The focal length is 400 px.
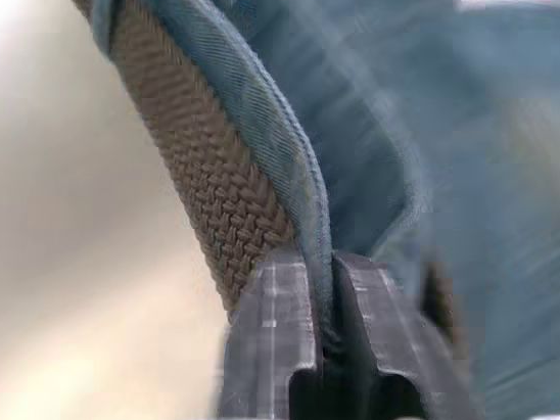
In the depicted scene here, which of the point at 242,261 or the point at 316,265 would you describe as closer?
the point at 316,265

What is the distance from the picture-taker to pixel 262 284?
0.072m

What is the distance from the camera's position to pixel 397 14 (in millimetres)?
266

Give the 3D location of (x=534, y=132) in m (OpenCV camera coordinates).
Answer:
(0.160, -0.049, 0.247)

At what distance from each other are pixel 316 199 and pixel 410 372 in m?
0.053

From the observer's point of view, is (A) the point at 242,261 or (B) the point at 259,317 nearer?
(B) the point at 259,317

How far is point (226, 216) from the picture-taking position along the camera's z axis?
4.85 inches

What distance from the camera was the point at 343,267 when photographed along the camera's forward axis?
8.0 cm

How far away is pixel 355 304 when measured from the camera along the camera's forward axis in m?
0.069

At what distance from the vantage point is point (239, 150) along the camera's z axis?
126 millimetres

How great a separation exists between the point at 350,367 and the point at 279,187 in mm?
60

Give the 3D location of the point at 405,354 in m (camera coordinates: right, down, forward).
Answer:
(0.019, 0.022, 0.060)

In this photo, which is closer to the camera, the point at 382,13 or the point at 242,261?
the point at 242,261

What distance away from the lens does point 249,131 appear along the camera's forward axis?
126 mm

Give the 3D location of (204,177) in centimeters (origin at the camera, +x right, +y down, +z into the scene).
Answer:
(-2.4, -1.0, 13.1)

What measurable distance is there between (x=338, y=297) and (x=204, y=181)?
7.0 centimetres

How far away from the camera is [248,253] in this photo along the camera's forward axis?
116 mm

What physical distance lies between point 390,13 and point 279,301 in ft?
0.838

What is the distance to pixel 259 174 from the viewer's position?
12.0 cm

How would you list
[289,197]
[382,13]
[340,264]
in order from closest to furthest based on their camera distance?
[340,264], [289,197], [382,13]

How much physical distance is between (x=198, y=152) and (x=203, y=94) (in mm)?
20

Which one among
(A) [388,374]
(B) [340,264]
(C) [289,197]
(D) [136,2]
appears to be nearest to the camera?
(A) [388,374]

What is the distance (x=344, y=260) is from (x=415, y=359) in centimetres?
2.7
